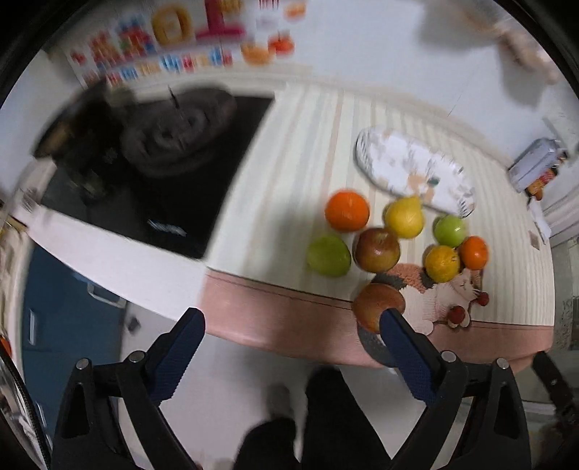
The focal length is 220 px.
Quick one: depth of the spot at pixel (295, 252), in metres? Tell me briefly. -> The estimated depth of the spot at pixel (295, 252) from the camera is 0.317 m.
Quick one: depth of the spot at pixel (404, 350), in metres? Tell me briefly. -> The estimated depth of the spot at pixel (404, 350) from the camera is 0.080 m.
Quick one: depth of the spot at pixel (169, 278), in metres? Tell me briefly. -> The estimated depth of the spot at pixel (169, 278) from the camera is 0.298 m.
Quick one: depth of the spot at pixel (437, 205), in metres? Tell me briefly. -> The estimated depth of the spot at pixel (437, 205) from the camera is 0.343 m.
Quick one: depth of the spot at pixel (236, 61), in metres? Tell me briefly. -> The estimated depth of the spot at pixel (236, 61) from the camera is 0.392 m.
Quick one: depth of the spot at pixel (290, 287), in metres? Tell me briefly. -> The estimated depth of the spot at pixel (290, 287) from the camera is 0.301 m.
